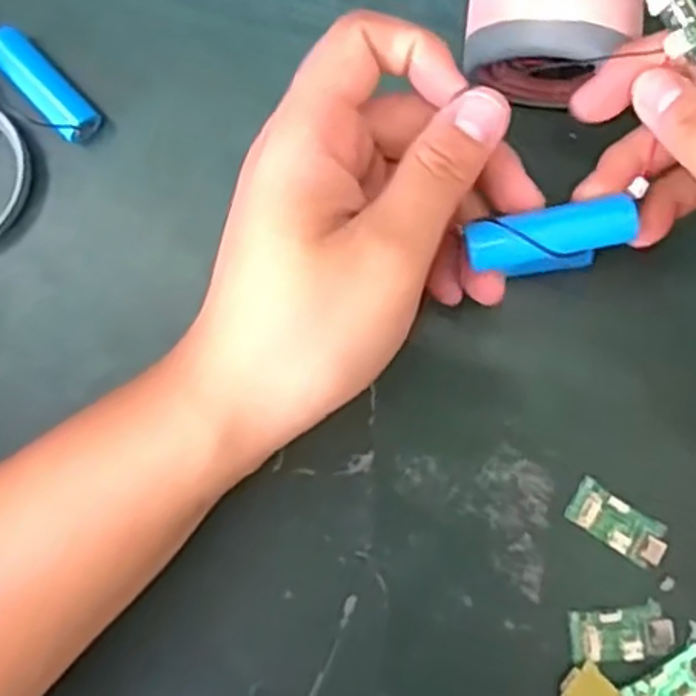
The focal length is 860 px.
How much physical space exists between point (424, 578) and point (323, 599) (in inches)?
1.31

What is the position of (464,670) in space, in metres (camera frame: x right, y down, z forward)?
(0.038, 0.097, 0.300)

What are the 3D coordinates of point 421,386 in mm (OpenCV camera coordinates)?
(26, 11, 304)

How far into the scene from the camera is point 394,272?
21.8 centimetres

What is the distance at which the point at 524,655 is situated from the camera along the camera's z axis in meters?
0.299

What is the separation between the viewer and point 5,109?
306mm

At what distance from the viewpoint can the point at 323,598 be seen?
11.97 inches

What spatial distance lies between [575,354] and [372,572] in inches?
3.83

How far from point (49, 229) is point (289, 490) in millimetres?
125

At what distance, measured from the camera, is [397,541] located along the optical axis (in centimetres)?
30.4

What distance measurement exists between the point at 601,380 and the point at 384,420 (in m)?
0.075

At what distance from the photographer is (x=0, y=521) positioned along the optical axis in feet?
0.808

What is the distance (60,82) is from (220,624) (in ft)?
0.631

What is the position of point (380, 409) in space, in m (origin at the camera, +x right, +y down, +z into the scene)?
(0.012, 0.018, 0.305)

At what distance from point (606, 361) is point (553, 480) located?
1.68 inches

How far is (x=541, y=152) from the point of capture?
11.93 inches

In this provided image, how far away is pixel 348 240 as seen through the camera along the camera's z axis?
217mm

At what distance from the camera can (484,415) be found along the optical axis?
0.302 meters
